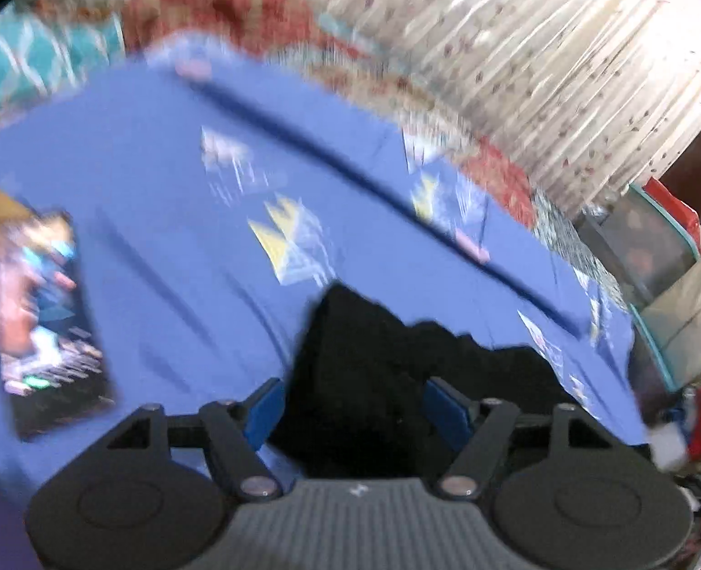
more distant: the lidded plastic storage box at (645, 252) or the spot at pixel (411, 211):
the lidded plastic storage box at (645, 252)
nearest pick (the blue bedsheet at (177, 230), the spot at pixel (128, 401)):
the spot at pixel (128, 401)
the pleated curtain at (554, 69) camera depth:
897 mm
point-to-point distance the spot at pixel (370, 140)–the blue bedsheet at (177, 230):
394 mm
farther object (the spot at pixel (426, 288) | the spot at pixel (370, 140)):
the spot at pixel (370, 140)
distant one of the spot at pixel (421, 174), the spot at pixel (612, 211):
the spot at pixel (612, 211)
